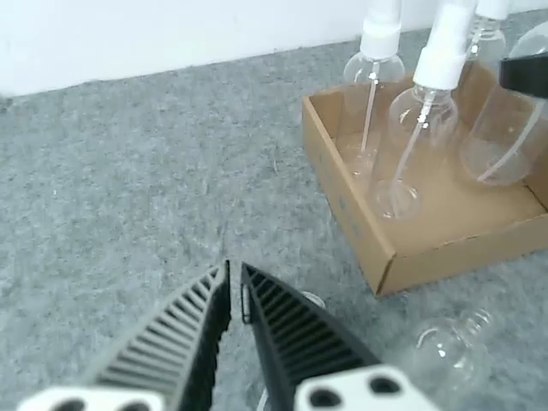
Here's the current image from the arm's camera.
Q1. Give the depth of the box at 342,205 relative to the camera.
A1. approximately 9.7 in

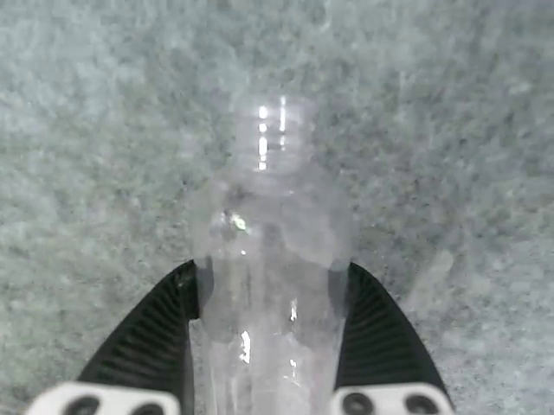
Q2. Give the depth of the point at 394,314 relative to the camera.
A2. approximately 4.0 in

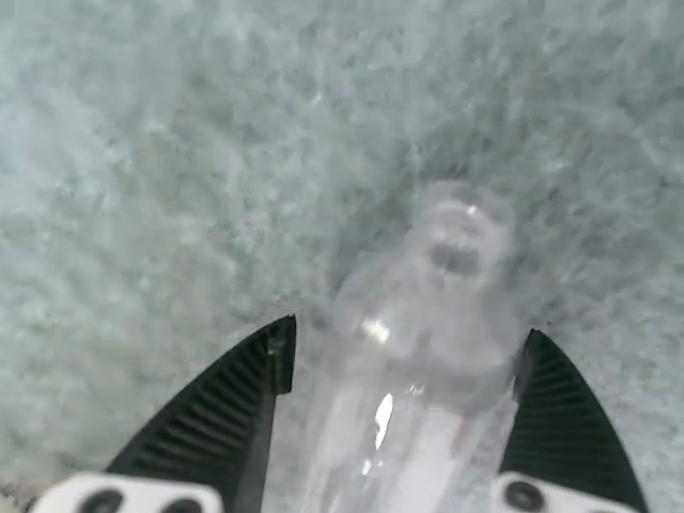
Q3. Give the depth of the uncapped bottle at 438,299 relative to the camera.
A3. approximately 5.1 in

